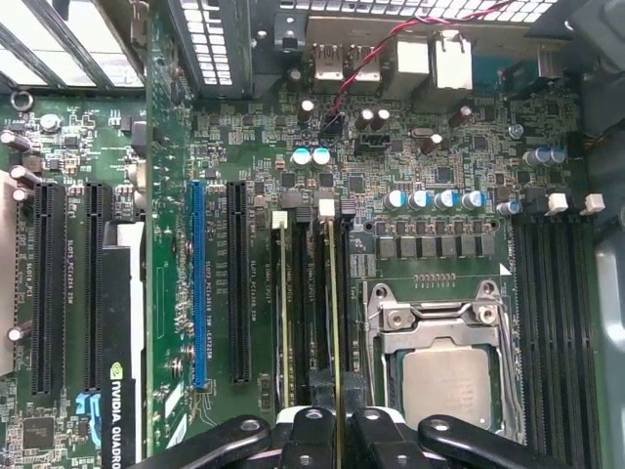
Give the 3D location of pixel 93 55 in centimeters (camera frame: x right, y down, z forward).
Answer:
(-8.5, -7.2, 15.0)

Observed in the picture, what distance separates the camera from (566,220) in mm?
193

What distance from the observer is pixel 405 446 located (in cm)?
9.1

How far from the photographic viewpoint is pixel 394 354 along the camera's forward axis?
0.601 feet

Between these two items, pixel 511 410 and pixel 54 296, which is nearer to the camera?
pixel 54 296

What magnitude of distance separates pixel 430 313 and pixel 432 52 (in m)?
0.120

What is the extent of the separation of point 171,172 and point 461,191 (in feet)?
0.461

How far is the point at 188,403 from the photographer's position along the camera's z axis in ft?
0.505

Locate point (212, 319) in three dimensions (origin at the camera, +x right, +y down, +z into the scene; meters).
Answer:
(-0.045, 0.036, 0.178)

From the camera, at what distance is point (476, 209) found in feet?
0.647

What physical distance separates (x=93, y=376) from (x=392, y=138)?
0.175 meters

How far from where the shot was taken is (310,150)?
0.189 m

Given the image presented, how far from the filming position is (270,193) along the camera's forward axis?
0.607 ft

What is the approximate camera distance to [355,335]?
184 mm

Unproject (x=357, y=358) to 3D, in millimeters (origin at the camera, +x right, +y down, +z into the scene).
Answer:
(22, 56, 183)

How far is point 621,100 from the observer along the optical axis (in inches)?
7.25

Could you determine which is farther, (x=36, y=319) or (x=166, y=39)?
(x=36, y=319)

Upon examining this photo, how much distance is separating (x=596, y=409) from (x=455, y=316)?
91mm

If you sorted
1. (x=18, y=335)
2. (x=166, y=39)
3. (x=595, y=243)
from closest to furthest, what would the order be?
(x=166, y=39) → (x=18, y=335) → (x=595, y=243)

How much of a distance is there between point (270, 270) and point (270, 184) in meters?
0.041

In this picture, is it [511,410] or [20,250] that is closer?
[20,250]

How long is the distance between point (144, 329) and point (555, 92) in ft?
0.759

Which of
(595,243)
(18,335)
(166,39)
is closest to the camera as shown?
(166,39)
